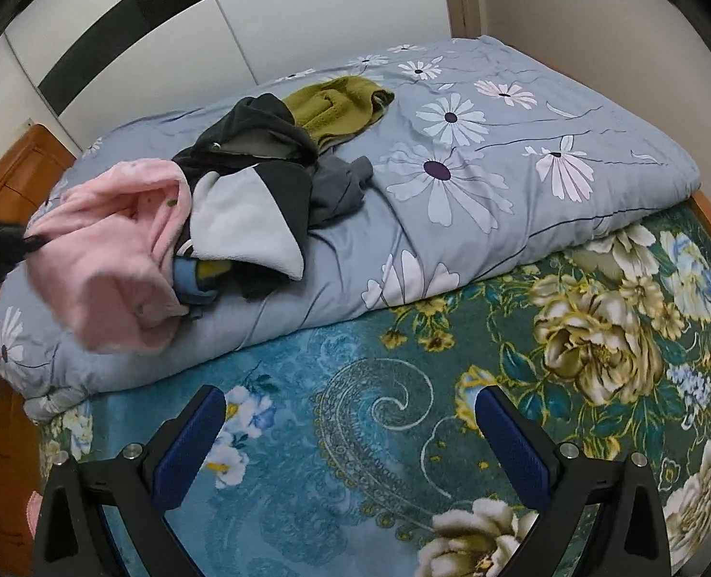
what is distance of the surface at (488, 305) to the camera
(Unit: cm) Digits only.

36.9

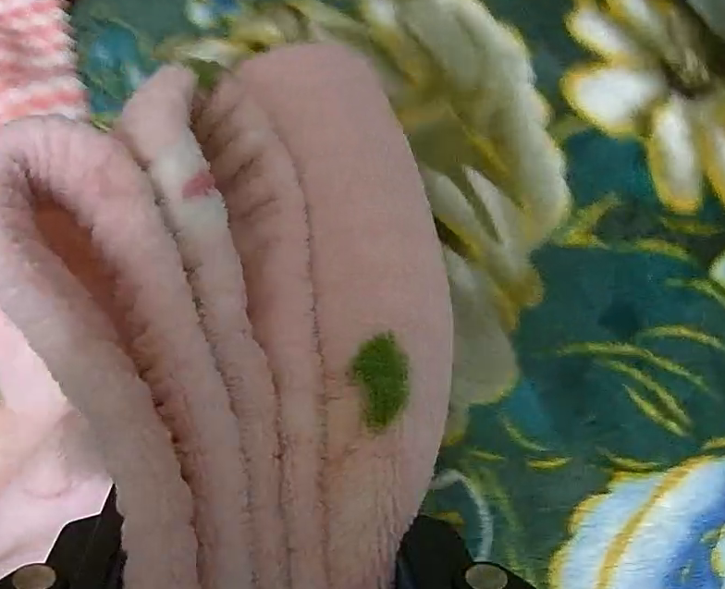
what is distance of the surface at (594, 377) to the camera
(Unit: cm) Digits only.

17.5

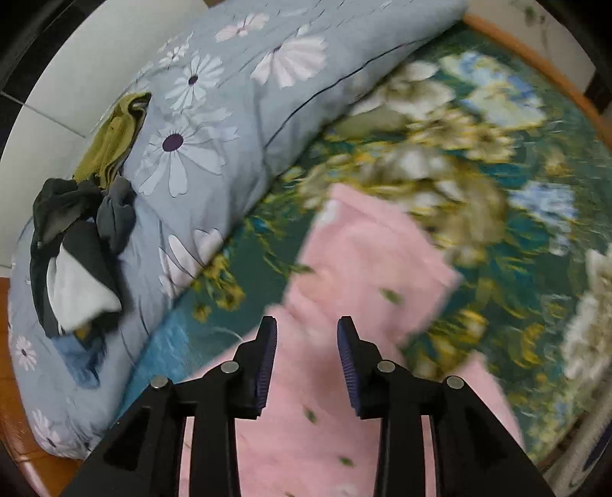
what is distance of the surface at (388, 262) to the camera
(Unit: cm) Digits only.

23.2

